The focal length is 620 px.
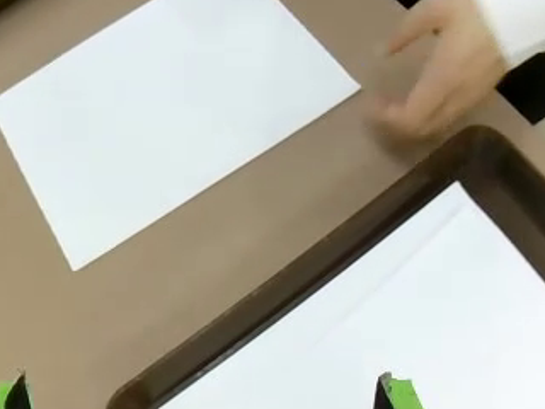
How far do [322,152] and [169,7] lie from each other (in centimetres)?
22.0

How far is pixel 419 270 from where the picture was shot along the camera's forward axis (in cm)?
46.8

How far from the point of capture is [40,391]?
1.491ft

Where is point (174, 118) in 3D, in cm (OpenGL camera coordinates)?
(-8.6, 7.6, -53.9)

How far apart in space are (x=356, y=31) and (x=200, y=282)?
274 millimetres

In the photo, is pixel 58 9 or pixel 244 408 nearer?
pixel 244 408

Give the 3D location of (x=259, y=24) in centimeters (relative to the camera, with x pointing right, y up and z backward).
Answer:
(-1.0, 17.1, -57.1)

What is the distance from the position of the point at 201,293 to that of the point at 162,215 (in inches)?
2.97

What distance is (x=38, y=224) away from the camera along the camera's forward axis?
50.9cm

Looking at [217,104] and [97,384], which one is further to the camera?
[217,104]

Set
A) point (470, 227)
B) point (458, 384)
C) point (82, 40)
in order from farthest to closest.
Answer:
point (82, 40) > point (470, 227) > point (458, 384)

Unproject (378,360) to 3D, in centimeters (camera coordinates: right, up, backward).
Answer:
(8.1, -11.5, -44.5)

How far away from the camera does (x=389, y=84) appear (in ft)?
1.77

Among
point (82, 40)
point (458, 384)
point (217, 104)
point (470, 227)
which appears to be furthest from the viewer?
point (82, 40)

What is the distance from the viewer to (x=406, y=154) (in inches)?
20.18

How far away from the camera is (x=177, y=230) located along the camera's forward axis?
1.638 feet

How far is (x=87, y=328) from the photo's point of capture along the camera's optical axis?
0.47m

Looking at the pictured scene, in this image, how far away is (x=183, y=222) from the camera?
0.50 meters

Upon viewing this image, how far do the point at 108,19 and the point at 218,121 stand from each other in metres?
0.17

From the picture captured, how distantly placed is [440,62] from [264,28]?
0.650 ft

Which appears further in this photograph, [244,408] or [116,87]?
[116,87]

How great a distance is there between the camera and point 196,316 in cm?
47.2

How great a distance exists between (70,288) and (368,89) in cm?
30.9
